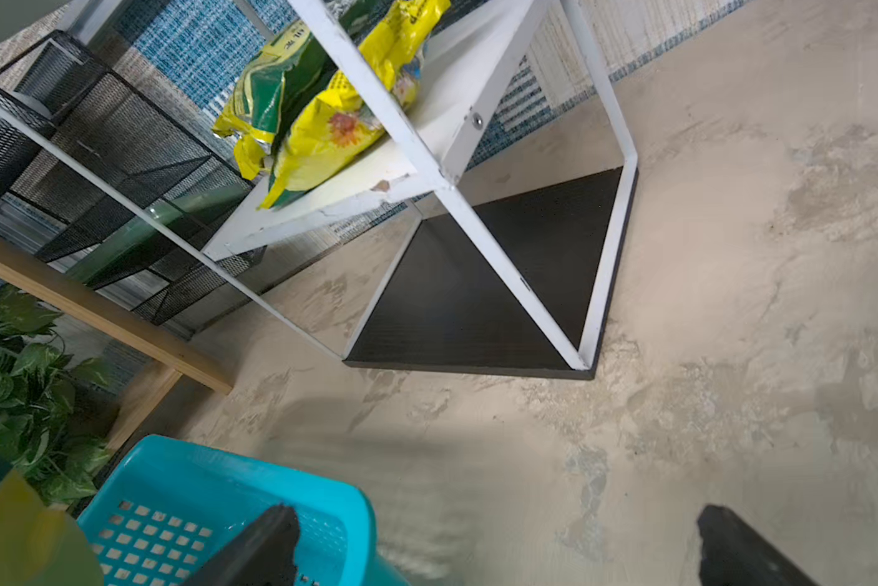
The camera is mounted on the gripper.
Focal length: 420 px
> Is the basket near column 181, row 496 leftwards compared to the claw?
Yes
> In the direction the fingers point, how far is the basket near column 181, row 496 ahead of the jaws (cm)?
Roughly 17.0 cm
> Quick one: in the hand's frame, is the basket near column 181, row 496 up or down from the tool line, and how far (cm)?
19.9 cm down
